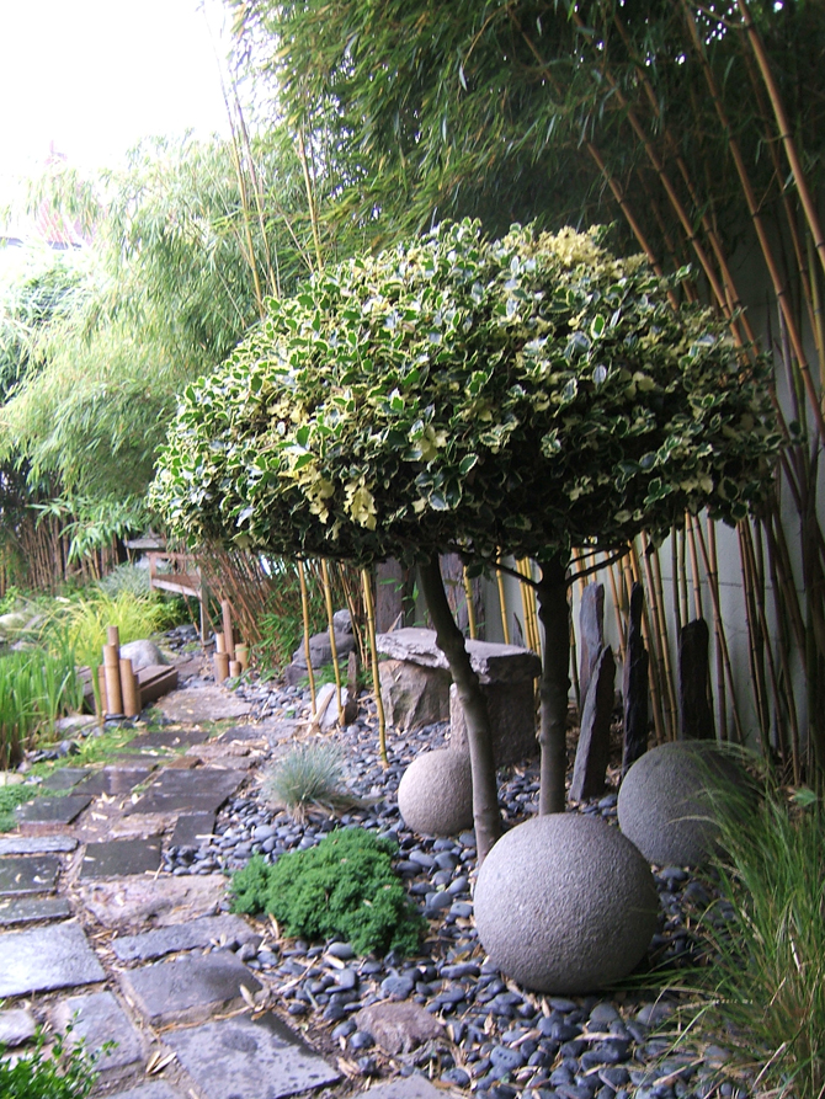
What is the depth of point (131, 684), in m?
4.348
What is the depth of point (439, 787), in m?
2.523
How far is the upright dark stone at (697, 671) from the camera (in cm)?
248.2
